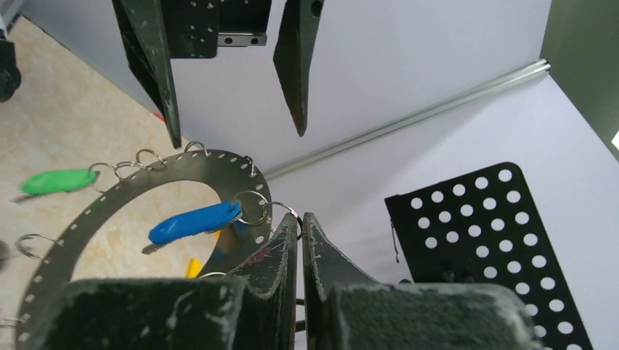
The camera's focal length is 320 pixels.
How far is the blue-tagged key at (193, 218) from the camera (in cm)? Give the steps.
Real size: about 1.1 cm
Endpoints: (191, 210), (198, 233)
Size in the image = sqrt((198 - 191)^2 + (233 - 210)^2) = 24 px
Distance from the camera = focal length * real size / size in the image = 320 * 1.1 / 24 = 14.7 cm
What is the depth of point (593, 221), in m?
0.673
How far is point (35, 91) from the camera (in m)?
0.500
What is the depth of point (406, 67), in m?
0.807
